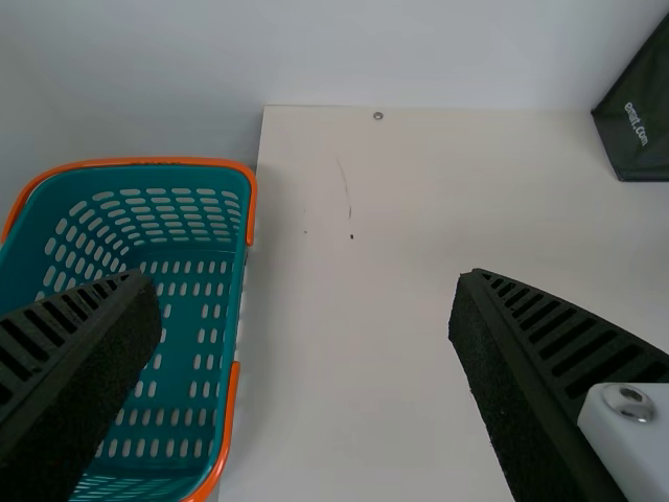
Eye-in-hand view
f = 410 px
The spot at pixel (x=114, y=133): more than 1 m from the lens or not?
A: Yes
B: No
B: No
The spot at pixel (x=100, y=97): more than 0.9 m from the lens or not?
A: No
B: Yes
A: No
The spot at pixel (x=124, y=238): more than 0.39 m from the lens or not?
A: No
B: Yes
B: Yes
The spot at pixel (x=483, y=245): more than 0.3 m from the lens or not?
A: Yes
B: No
A: Yes
